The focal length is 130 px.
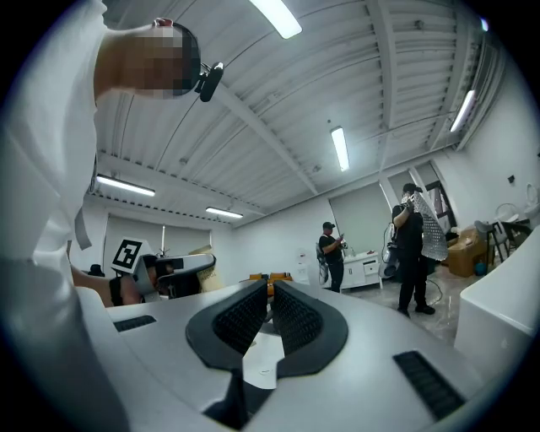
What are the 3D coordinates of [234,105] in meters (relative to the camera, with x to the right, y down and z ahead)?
(-0.400, -1.198, 1.105)

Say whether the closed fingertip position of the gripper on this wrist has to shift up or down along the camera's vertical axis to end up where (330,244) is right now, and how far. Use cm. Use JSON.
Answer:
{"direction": "down", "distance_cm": 46.3}

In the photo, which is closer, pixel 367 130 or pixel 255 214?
pixel 367 130

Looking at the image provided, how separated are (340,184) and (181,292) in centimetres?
369.3

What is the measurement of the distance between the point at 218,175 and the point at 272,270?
10.467ft

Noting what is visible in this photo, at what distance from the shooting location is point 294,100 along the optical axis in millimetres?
1285

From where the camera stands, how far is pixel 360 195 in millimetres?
3035

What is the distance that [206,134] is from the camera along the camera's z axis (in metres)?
1.52

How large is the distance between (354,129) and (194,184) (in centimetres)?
326.9

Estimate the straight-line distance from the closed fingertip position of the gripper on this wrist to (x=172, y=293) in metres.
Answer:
0.22

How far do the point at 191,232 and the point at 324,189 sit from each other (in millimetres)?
4484

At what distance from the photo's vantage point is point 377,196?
2773mm

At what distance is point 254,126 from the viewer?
1.41m

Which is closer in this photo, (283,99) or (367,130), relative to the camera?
(283,99)

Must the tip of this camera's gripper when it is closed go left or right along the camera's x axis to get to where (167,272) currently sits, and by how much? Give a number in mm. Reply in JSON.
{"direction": "left", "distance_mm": 171}

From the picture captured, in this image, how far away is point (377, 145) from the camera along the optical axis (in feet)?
6.73

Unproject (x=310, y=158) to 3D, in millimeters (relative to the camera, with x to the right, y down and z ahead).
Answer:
(786, -1152, 2346)

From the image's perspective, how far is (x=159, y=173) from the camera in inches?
74.27

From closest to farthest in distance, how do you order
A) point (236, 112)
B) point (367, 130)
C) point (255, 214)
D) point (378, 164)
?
1. point (236, 112)
2. point (367, 130)
3. point (378, 164)
4. point (255, 214)

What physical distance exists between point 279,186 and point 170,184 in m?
2.44

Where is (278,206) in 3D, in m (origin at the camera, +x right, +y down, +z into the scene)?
(0.246, -0.322, 4.066)

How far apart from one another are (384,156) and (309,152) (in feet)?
5.83

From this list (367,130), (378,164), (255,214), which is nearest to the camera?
(367,130)

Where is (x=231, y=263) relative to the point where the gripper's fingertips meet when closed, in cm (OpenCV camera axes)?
(-151.6, 177.1, 455.1)

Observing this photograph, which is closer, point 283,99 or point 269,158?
point 283,99

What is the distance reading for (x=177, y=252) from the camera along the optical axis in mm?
3469

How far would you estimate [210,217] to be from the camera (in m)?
4.28
